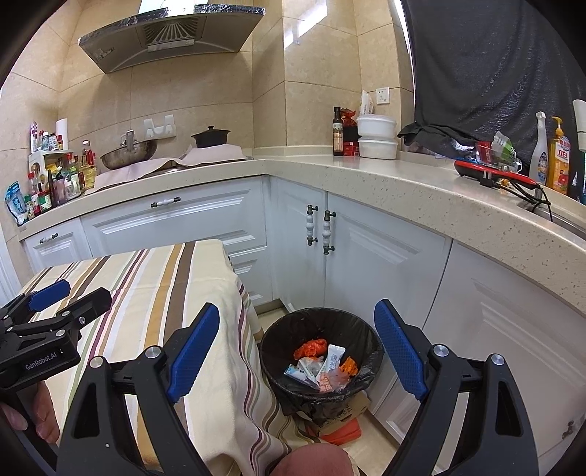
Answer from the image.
closer to viewer the point at column 437, row 356 vs the point at column 191, row 399	the point at column 437, row 356
closer to viewer the point at column 143, row 152 vs the point at column 268, row 84	the point at column 143, row 152
closer to viewer the point at column 413, row 209 vs the point at column 304, row 197	the point at column 413, row 209
sensor-to-point at column 248, row 129 distance	126.9 centimeters
spatial distance the point at column 413, row 209 to the point at column 191, row 399	38.3 centimeters
